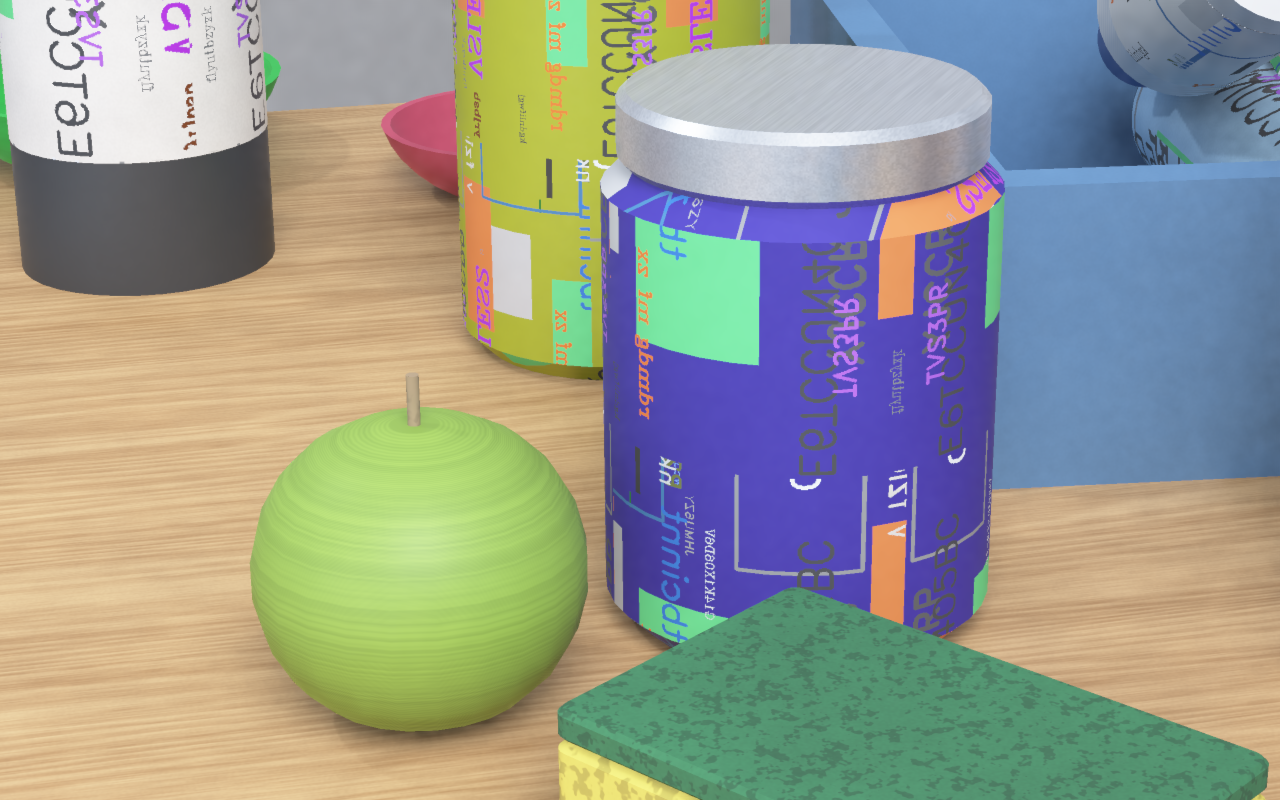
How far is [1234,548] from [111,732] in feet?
0.83

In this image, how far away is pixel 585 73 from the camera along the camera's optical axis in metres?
0.66

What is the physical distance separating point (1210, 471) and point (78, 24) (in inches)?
13.22

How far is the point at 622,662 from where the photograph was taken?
0.54 m

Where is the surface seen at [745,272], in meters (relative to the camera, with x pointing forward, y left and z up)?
(0.497, -0.020, 0.024)

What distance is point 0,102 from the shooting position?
90.5cm

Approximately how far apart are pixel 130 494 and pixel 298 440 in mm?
49

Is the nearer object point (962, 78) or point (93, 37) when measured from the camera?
point (962, 78)

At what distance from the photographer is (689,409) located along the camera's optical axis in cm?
51.3

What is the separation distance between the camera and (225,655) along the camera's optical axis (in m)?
0.54

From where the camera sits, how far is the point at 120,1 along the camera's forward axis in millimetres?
728

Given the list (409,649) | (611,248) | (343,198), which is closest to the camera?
(409,649)

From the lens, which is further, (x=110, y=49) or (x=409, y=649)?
(x=110, y=49)

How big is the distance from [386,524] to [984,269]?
13.0 centimetres

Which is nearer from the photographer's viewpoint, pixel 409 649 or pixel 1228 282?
pixel 409 649

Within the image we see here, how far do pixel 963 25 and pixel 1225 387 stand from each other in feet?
0.82

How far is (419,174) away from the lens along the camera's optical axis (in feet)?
2.74

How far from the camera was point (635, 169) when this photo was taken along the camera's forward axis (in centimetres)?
51.2

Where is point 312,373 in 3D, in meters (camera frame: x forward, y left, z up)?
(0.698, 0.088, 0.007)

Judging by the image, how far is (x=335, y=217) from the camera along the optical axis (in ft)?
2.72

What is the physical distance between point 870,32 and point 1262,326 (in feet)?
0.56

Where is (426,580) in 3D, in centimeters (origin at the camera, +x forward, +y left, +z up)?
(47.7, 3.9, -3.3)

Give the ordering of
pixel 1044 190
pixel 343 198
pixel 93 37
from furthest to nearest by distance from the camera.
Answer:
pixel 343 198, pixel 93 37, pixel 1044 190
